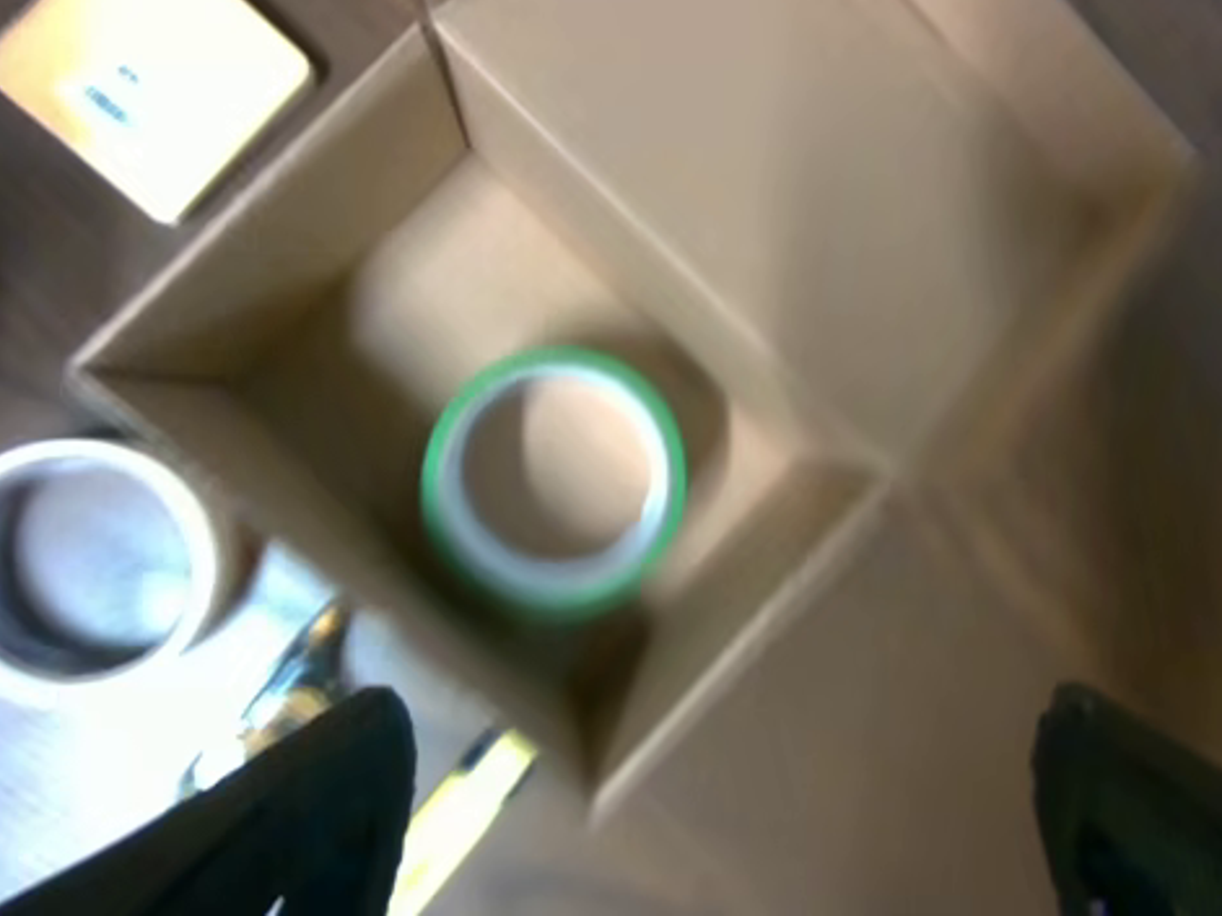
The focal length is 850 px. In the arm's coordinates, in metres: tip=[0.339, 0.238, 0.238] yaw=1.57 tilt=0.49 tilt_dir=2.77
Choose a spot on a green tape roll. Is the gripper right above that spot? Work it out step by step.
Green tape roll: at (564, 590)
Going straight down, the gripper lands at: (604, 547)
Gap right in the image ≈ -0.015 m
Gap up in the image ≈ -0.014 m
Image right, in the arm's axes = (cos(yaw), sin(yaw)) = (cos(1.57), sin(1.57)) = (0.001, 1.000)
Image up, in the arm's axes = (-sin(yaw), cos(yaw)) = (-1.000, 0.001)
Move = gap right * image right + gap up * image up = -0.015 * (0.001, 1.000) + (-0.014) * (-1.000, 0.001) = (0.014, -0.015) m
Goal = tip + move = (0.339, 0.238) + (0.014, -0.015) = (0.353, 0.223) m
Length of the move = sqrt(0.014^2 + (-0.015)^2) = 0.021 m
Lined up (within 0.02 m)? 0.021 >= 0.02, so no
